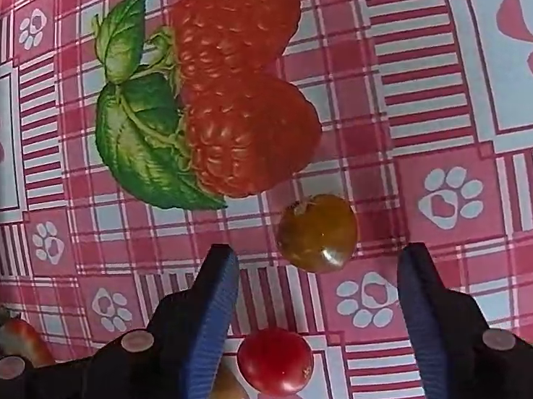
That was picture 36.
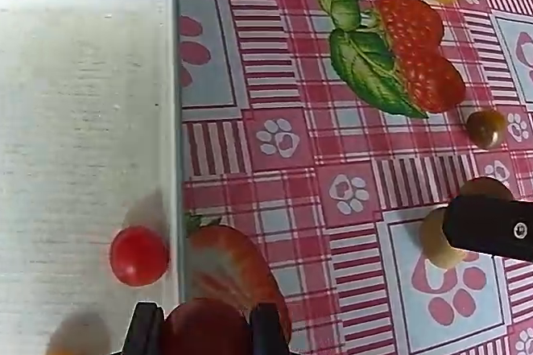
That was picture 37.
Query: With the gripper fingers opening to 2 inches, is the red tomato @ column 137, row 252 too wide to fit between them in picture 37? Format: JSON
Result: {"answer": false}
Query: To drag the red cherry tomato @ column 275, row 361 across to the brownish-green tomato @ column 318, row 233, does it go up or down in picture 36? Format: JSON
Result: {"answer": "up"}
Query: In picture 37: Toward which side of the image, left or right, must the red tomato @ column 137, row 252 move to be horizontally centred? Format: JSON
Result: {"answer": "right"}
